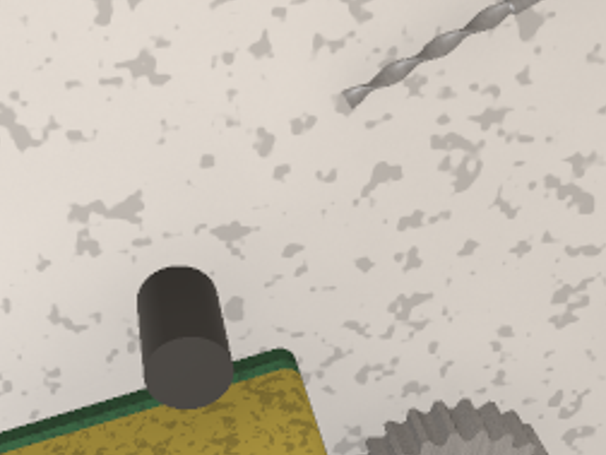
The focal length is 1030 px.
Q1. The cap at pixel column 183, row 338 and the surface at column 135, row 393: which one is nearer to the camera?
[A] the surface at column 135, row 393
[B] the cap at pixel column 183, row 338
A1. B

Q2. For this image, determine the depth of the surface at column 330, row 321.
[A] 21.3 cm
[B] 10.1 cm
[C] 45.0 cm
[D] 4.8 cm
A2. A

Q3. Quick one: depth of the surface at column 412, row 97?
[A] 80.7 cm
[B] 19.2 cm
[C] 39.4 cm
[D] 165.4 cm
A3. B

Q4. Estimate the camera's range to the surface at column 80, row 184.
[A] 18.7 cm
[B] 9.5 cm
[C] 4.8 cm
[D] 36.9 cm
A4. A

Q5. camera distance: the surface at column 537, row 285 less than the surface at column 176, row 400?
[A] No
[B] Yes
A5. A

